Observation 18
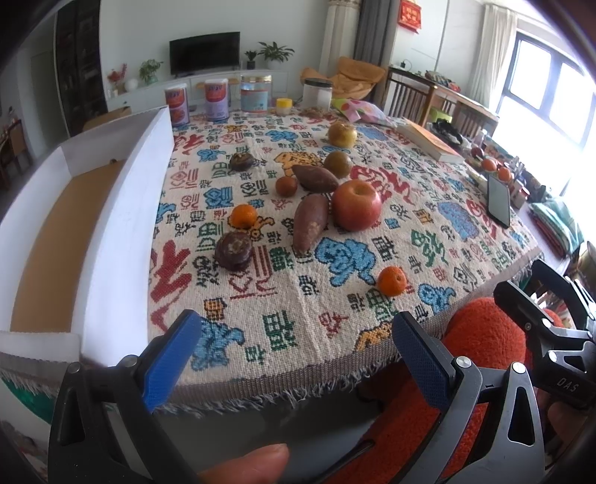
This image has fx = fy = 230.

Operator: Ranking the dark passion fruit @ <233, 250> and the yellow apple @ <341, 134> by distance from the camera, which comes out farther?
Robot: the yellow apple
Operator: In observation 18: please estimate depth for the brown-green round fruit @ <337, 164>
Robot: 36.1 cm
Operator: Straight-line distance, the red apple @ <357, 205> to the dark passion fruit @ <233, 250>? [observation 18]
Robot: 15.3 cm
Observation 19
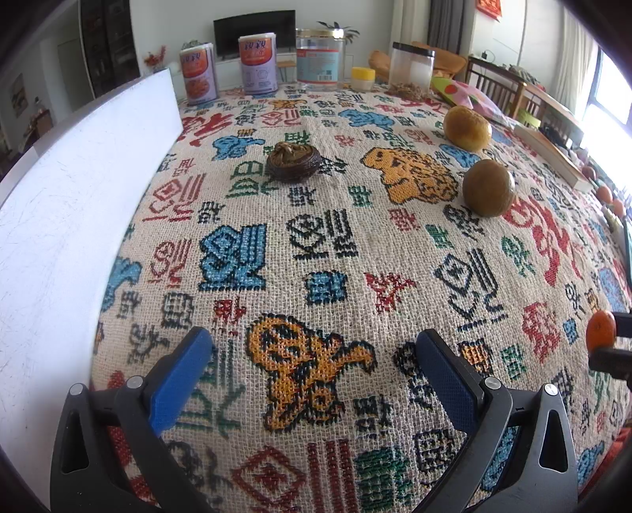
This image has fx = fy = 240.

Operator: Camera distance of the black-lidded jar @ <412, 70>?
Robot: 32.7 cm
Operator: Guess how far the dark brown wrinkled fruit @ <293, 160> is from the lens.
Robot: 16.9 cm
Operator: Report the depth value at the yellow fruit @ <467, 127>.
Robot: 21.5 cm
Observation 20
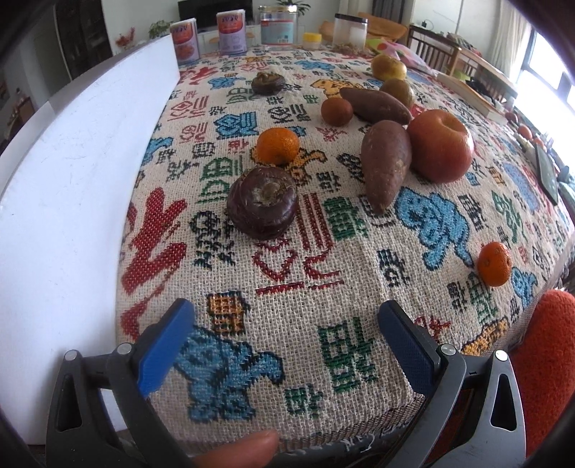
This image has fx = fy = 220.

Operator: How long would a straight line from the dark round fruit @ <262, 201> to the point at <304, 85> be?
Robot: 24.1 cm
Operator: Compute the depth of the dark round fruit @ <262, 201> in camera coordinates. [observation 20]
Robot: 12.1 cm
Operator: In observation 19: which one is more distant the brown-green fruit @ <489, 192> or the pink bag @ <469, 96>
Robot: the pink bag
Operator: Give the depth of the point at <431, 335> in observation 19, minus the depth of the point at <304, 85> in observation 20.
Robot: -16.1 cm
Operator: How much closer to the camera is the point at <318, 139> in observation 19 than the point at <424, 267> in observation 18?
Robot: 4.3 cm
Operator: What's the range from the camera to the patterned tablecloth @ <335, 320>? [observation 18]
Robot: 21.8 cm
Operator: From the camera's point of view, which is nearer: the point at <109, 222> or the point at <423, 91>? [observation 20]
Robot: the point at <109, 222>
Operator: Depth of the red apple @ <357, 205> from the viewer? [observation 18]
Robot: 26.8 cm
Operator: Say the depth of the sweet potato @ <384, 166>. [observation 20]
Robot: 12.7 cm
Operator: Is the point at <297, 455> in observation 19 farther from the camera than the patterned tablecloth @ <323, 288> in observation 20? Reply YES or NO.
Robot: NO
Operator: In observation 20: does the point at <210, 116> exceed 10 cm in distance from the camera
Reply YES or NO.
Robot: YES
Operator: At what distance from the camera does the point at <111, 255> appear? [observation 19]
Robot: 13.4 cm
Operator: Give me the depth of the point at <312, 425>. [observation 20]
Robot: 8.1 cm
